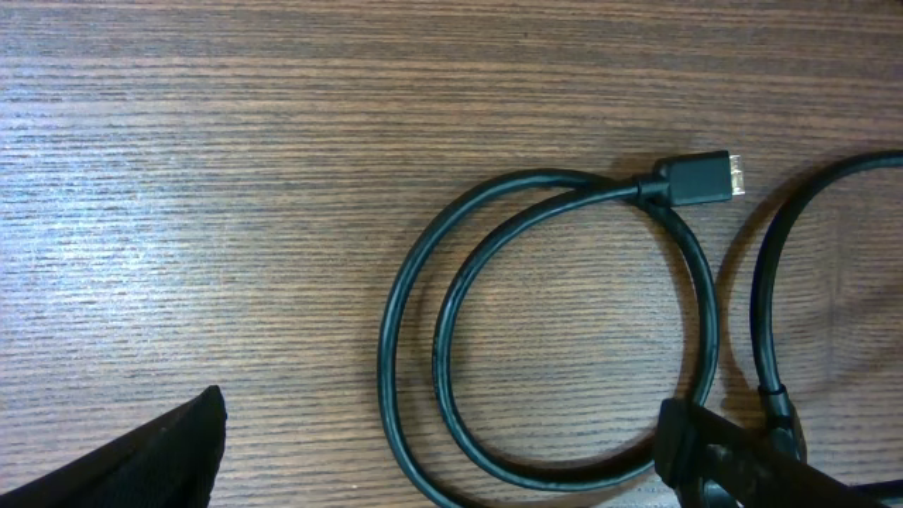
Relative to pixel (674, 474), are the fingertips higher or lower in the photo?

In the photo, the fingertips appear higher than pixel (674, 474).

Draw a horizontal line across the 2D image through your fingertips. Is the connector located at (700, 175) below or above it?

The connector located at (700, 175) appears above the fingertips in the 2D image.

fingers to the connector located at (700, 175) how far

That's about 10.6 centimetres.

